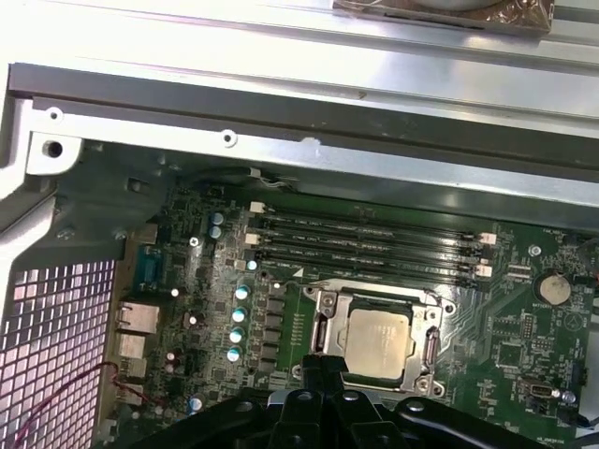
Prompt: Measure the cpu at 376,343 to the round coin battery at 552,287, straight line. I need it in metres.
Response: 0.125 m

Prompt: Which is nearer to the camera, would you say: the cpu at 376,343 or the point at 66,360?
Response: The point at 66,360, I think.

Prompt: Looking at this photo, is the point at 379,131 or the round coin battery at 552,287 farther from where the picture was taken?
Response: I think the round coin battery at 552,287.

Prompt: How far into the scene is the point at 233,311, counting from the camera in metres?
Response: About 0.256 m from the camera.

Prompt: The point at 496,291: more than 0.12 m from the lens or not? Write 1 for yes and 0 for no.
Response: 1

Prompt: Which is closer: the point at 94,171, the point at 425,372?
Response: Looks like the point at 94,171.

Prompt: Tell me if the point at 523,318 is nearer to the camera than 0.5 m. Write 1 for yes and 0 for no.
Response: 1

